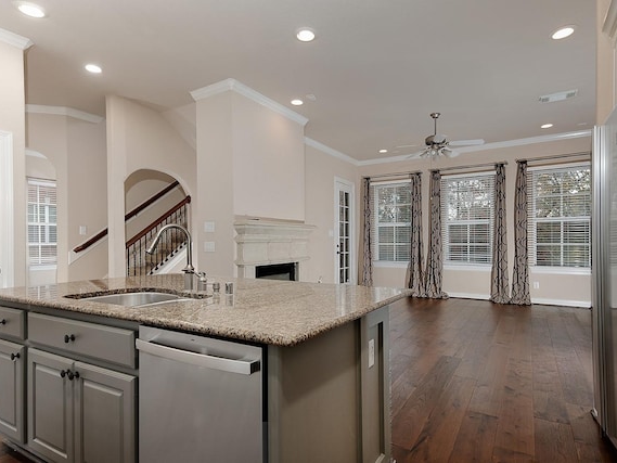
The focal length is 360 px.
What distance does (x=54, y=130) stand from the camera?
5096mm

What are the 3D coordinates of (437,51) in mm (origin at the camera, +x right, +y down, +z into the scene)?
(1259, -1755, 3481)

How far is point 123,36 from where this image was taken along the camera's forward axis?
10.8 feet

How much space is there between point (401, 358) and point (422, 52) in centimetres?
303

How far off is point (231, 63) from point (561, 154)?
227 inches

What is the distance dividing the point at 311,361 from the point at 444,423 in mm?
1577

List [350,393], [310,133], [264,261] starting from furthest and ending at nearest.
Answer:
[310,133] → [264,261] → [350,393]

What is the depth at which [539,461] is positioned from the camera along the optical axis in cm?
193

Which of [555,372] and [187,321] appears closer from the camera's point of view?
[187,321]

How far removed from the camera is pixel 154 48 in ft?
11.4

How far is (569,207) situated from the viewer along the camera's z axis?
20.4 feet

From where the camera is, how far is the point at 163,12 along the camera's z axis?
293 cm

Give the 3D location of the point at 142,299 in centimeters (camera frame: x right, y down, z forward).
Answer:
(-103, 43, 225)

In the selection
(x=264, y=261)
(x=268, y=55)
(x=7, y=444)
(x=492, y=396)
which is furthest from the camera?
(x=264, y=261)

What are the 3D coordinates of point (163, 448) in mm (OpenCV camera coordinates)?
(-538, 803, 1338)

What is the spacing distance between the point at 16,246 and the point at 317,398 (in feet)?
11.1

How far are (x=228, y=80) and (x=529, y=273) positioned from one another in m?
6.00

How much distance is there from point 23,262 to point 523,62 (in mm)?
5282

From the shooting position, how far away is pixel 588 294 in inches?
237

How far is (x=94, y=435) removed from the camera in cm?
157

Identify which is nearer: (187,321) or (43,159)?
(187,321)

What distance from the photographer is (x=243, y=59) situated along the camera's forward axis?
12.1 ft

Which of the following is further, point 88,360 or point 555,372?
point 555,372
